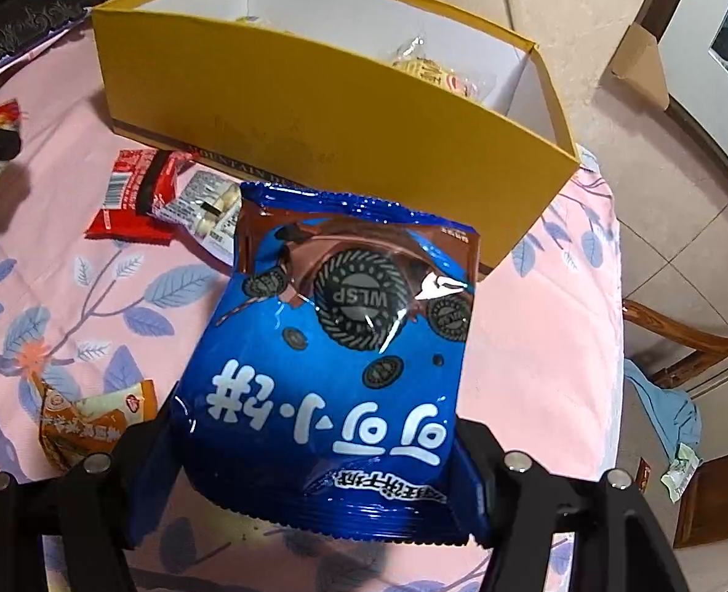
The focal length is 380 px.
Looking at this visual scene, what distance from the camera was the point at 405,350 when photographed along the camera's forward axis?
0.325ft

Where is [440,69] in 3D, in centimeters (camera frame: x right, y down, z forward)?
(5.3, -14.2, 20.6)

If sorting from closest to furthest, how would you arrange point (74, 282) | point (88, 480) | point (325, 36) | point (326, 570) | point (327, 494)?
point (88, 480)
point (327, 494)
point (326, 570)
point (74, 282)
point (325, 36)

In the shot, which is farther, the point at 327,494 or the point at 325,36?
the point at 325,36

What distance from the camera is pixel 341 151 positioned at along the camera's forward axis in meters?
0.21

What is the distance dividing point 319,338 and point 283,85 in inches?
6.13

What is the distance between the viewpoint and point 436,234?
0.12 meters

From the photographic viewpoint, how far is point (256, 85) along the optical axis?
18.6 centimetres

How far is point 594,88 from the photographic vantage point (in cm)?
40.1

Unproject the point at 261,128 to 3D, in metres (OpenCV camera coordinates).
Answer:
(-0.061, -0.104, 0.213)

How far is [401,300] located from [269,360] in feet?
0.13

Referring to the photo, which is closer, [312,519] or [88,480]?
[88,480]

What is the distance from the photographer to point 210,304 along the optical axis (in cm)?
20.4

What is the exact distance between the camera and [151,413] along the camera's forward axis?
0.16 metres

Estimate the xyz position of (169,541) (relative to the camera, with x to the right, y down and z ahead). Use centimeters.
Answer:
(-8.8, 12.0, 13.6)

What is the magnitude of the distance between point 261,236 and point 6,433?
0.19m

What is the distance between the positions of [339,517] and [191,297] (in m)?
0.16

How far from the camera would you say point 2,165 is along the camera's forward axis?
0.467 ft

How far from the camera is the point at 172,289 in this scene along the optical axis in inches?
7.90

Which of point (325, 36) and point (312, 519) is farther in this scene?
point (325, 36)

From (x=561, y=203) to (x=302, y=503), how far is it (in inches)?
15.06

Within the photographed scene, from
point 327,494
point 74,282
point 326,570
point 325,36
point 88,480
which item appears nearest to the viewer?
point 88,480

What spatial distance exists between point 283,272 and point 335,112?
0.407 ft
